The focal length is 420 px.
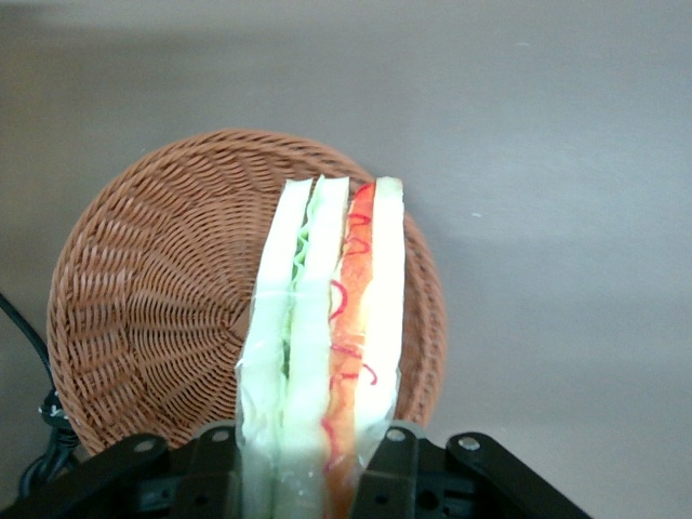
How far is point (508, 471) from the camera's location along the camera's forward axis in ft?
0.302

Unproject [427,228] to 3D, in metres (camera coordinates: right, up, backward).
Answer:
(0.065, 0.030, -0.346)

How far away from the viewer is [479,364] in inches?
13.73

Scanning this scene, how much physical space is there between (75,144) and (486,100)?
0.350 meters

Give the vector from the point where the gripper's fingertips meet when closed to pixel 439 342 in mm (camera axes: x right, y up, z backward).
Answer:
(75, -1, -129)

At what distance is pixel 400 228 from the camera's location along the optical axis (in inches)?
6.04

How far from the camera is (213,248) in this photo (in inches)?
13.39

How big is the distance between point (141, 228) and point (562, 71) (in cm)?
36.1

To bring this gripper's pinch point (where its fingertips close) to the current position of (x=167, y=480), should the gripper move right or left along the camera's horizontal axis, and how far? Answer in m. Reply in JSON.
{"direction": "left", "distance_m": 0.030}

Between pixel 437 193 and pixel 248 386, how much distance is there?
0.267m

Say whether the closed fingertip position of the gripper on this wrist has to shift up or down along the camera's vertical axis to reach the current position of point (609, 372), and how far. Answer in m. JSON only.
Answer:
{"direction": "down", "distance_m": 0.036}

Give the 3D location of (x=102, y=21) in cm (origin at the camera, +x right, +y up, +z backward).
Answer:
(-21.0, 20.8, -35.5)

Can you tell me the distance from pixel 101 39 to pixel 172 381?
0.296 m

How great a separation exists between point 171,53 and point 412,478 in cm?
38.1

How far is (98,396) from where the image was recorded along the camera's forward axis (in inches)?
12.75

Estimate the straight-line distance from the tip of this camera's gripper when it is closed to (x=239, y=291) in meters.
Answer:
0.195

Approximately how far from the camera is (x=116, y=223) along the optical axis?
31.6 cm

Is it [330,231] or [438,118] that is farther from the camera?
[438,118]

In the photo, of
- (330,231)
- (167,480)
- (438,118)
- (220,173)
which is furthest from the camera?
(438,118)

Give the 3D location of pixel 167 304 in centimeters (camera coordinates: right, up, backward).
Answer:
(-15.0, -3.2, -34.5)

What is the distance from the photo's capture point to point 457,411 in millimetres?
351

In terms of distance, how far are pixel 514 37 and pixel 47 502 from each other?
1.293 ft

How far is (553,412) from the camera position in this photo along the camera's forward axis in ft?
1.139

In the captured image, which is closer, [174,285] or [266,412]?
[266,412]

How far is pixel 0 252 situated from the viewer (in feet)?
1.202

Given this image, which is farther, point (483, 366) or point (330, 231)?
point (483, 366)

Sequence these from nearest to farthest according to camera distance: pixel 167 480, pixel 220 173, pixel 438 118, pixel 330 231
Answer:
pixel 167 480 → pixel 330 231 → pixel 220 173 → pixel 438 118
